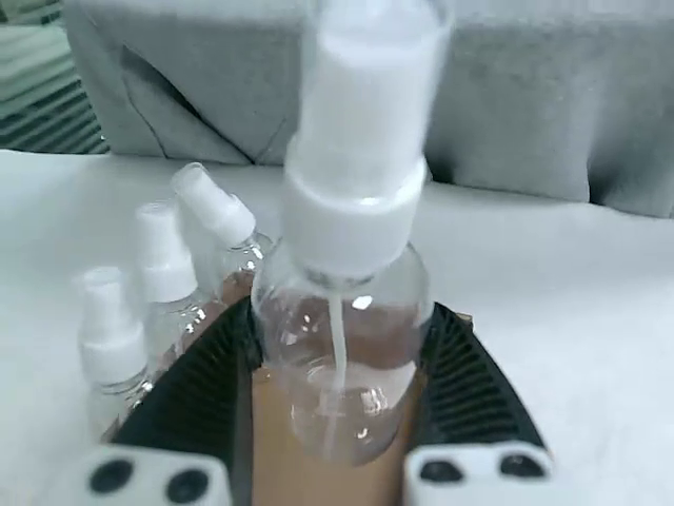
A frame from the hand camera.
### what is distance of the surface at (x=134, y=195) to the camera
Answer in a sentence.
The camera is separated from the surface at (x=134, y=195) by 48.6 cm.

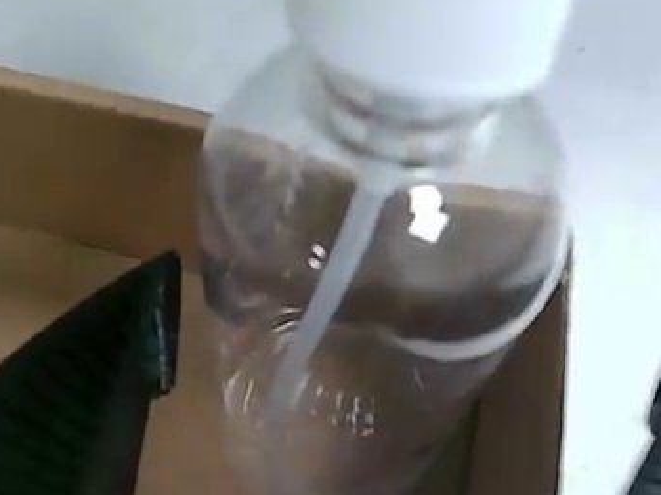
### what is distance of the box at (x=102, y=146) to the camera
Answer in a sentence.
The camera is separated from the box at (x=102, y=146) by 15.5 cm.

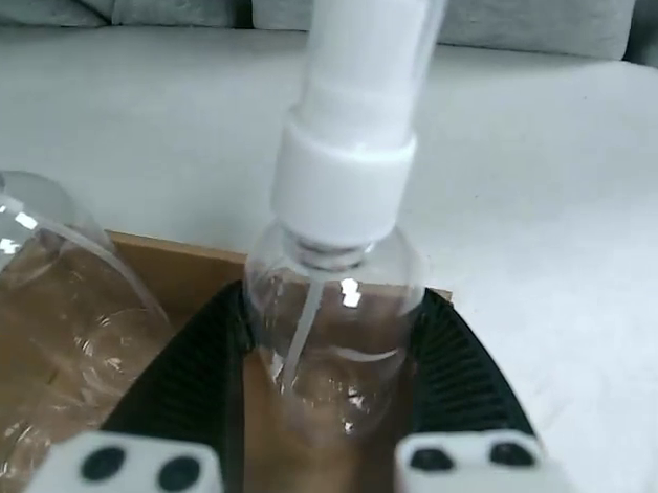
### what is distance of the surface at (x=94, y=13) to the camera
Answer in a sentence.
The camera is separated from the surface at (x=94, y=13) by 32.6 cm.

